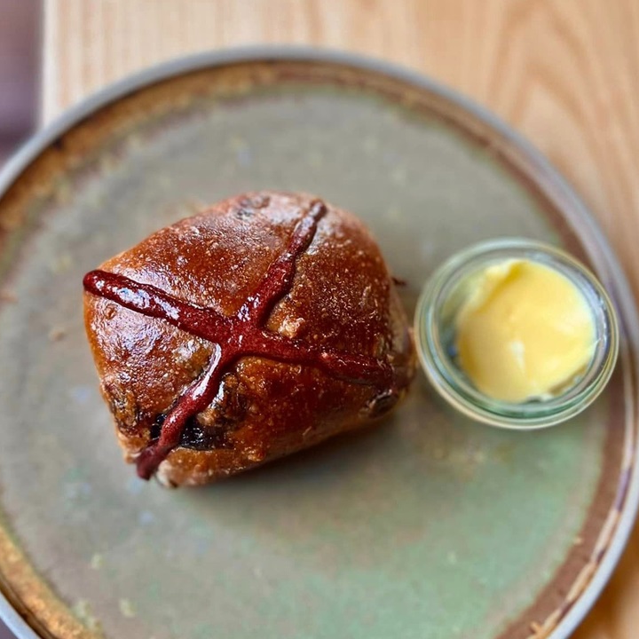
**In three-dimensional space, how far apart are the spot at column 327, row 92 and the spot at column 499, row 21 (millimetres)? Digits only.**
73

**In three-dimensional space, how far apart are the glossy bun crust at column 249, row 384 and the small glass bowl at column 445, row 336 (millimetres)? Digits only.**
82

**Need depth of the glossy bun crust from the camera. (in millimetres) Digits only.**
338

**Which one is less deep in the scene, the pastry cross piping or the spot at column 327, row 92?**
pastry cross piping

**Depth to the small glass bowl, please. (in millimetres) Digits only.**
387

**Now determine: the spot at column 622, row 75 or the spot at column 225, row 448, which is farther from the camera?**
spot at column 622, row 75

